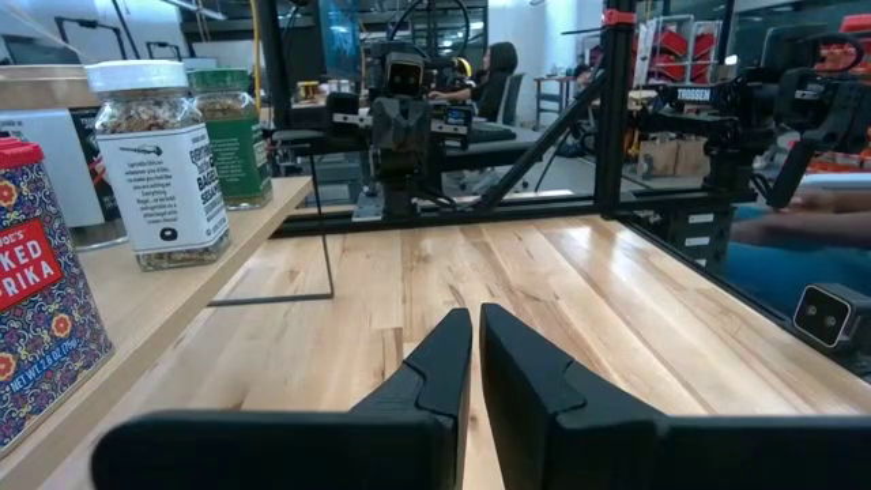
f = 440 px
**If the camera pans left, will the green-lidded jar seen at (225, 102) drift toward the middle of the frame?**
yes

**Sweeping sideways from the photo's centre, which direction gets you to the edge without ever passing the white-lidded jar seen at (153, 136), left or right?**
right

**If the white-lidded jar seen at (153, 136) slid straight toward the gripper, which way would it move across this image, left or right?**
right

